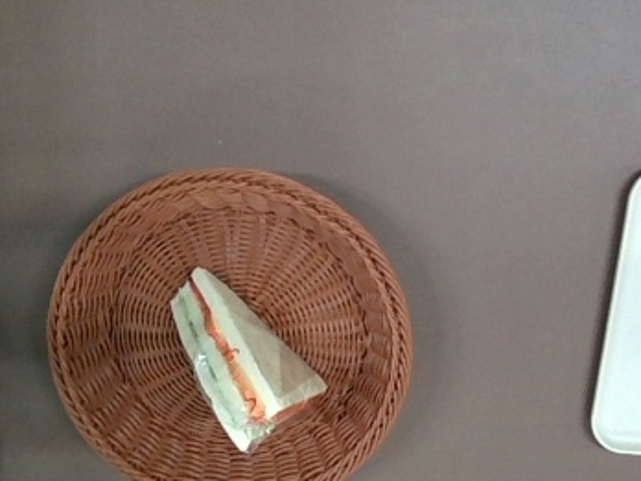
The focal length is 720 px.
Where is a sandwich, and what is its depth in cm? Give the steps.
Location: (253, 376)
Opposite edges: (203, 385), (264, 324)
Span in the image = sqrt((264 - 203)^2 + (385 - 324)^2) = 86 px
Actual span ≈ 6.9 cm
Distance from the camera = focal length * actual span / span in the image = 720 * 6.9 / 86 = 57.8 cm
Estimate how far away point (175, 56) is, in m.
0.576
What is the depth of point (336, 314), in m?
0.614
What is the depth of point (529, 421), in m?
0.657
